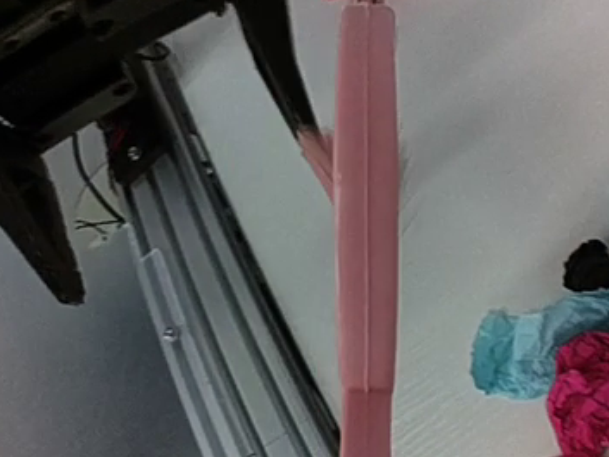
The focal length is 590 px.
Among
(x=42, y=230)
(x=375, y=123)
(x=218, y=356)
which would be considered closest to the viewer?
(x=375, y=123)

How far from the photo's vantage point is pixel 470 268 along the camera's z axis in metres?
0.372

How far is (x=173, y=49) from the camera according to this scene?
65.0 cm

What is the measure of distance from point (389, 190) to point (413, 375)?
0.298m

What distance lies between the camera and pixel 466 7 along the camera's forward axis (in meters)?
0.460

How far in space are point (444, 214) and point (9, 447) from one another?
1.570ft

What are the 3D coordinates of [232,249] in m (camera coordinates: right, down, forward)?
(-0.058, 0.016, 0.471)

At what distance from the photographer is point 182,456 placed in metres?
0.418

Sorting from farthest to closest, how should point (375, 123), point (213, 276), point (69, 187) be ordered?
point (69, 187) > point (213, 276) > point (375, 123)

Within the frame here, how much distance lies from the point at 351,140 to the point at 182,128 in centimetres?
50.2

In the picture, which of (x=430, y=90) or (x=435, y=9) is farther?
(x=435, y=9)

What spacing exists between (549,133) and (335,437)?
0.828ft

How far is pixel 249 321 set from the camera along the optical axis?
1.419 feet

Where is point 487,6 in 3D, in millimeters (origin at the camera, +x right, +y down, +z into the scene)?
(148, -185, 450)

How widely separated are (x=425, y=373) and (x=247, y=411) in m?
0.129

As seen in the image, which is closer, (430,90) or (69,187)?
(430,90)

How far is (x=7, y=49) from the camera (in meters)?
0.189

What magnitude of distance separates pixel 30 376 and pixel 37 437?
0.064 meters

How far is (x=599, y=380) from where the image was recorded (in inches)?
11.16

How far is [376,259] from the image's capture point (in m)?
0.089

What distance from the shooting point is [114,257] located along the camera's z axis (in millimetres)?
542

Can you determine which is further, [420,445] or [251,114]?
[251,114]

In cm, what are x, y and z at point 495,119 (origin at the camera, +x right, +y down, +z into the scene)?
(13.6, -7.9, 40.6)
